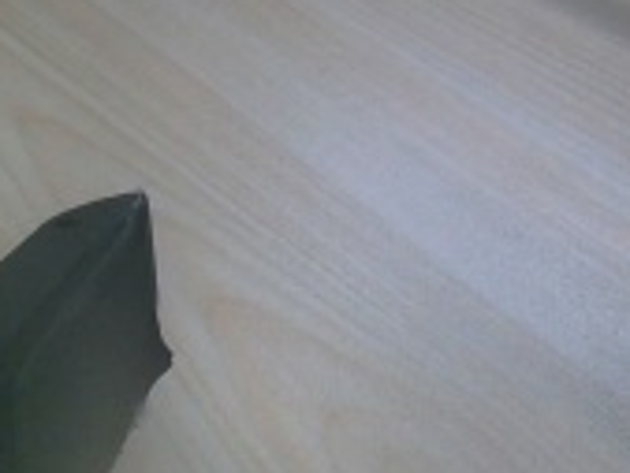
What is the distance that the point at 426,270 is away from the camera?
0.162 m

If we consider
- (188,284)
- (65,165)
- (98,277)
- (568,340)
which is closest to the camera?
(98,277)

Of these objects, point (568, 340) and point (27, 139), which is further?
point (27, 139)

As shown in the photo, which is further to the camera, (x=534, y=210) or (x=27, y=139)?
(x=27, y=139)

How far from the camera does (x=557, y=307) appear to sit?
15.0 cm

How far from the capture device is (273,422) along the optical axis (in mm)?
161

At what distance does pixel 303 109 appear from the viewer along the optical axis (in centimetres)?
19.0

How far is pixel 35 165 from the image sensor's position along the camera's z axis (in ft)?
0.695

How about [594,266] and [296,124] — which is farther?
[296,124]

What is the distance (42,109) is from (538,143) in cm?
13.1

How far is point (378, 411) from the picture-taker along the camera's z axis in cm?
15.4

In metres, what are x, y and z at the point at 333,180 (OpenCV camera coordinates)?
(0.005, -0.012, 0.179)

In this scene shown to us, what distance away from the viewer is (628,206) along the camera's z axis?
152 mm

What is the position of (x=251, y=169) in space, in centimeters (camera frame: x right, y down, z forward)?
(-1.4, -1.6, 18.8)

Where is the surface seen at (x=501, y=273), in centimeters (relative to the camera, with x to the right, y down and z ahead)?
(3.7, 0.7, 15.6)

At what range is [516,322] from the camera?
151 mm

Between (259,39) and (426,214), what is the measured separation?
6.9 cm

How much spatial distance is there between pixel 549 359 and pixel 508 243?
0.025m

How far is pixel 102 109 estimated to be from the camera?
0.696 feet

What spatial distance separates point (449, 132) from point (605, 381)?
62mm

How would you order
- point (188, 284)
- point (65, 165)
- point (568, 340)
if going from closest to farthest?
1. point (568, 340)
2. point (188, 284)
3. point (65, 165)

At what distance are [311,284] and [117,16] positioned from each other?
0.342ft

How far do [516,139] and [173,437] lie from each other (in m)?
0.092
